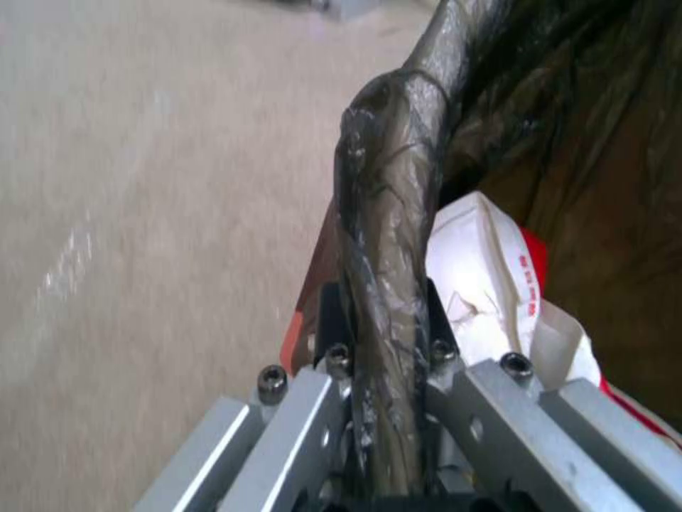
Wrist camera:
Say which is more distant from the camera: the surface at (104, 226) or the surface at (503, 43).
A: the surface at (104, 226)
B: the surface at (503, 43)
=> A
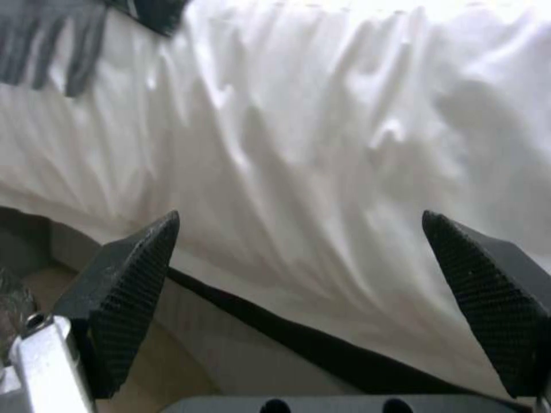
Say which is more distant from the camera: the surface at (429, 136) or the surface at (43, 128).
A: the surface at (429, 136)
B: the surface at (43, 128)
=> B
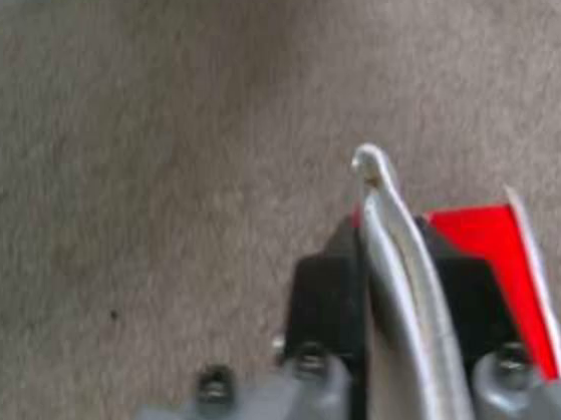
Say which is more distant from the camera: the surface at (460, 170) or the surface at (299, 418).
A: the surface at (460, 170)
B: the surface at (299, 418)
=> A
